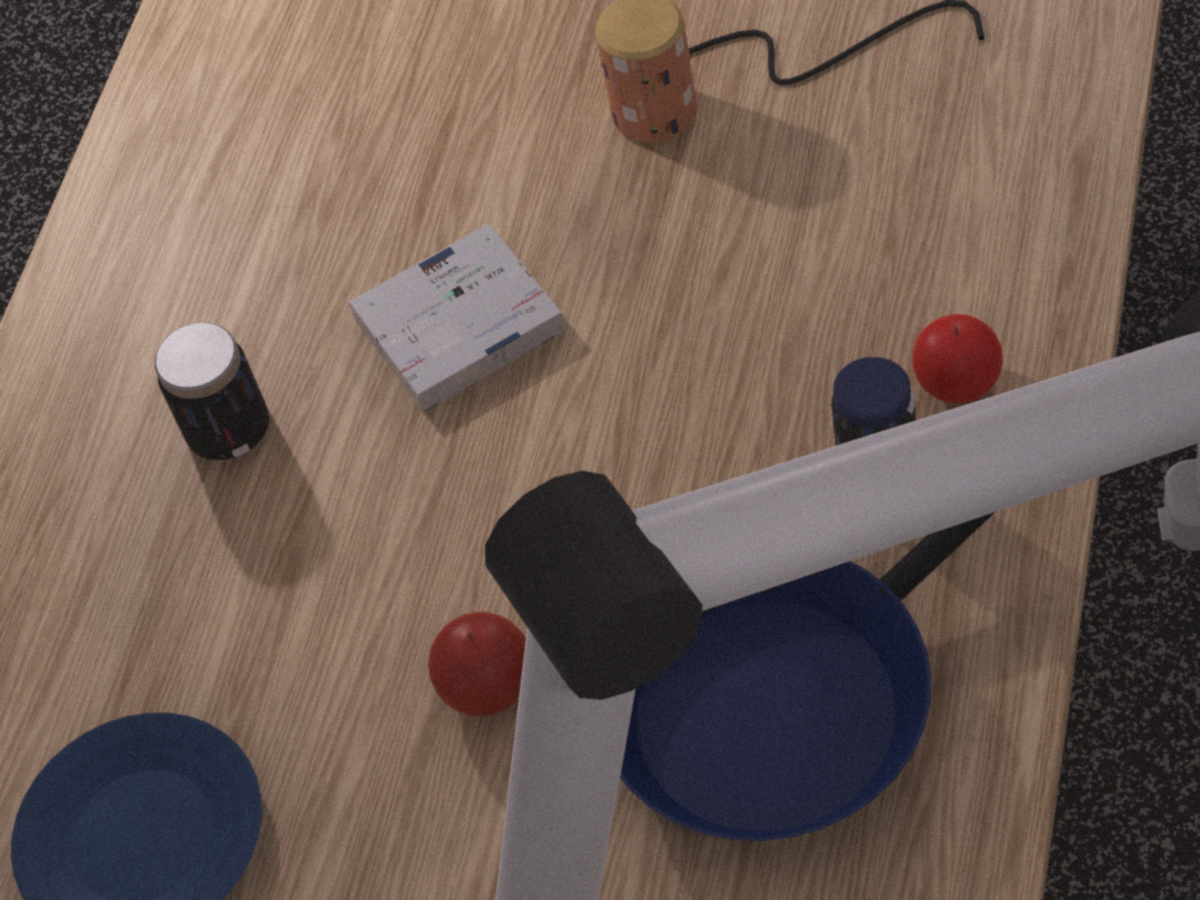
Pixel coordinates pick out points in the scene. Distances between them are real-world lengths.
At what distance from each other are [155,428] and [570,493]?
879mm

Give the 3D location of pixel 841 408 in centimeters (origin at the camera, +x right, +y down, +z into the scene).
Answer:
(17.3, -3.0, 175.1)

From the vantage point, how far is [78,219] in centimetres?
213.1

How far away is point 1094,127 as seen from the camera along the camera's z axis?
2029mm

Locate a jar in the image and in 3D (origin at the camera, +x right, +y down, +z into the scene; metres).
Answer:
(211, 391), at (-0.300, -0.045, 1.886)

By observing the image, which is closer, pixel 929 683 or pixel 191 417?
pixel 929 683

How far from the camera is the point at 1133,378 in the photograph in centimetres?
129.6

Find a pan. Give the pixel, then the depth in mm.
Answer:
(789, 703), 1758 mm

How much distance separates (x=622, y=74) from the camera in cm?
202.0

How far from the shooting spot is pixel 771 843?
5.585 feet

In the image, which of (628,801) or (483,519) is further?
(483,519)

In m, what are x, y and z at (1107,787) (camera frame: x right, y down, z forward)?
(0.501, 0.333, 2.414)

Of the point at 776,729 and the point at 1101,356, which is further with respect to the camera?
the point at 1101,356

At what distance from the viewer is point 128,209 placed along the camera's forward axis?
2.13 meters

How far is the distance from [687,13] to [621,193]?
0.693 ft

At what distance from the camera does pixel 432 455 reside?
193.3cm

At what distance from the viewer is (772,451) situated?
6.200 feet

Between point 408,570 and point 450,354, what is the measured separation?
7.47 inches

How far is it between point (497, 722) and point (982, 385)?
44.6cm
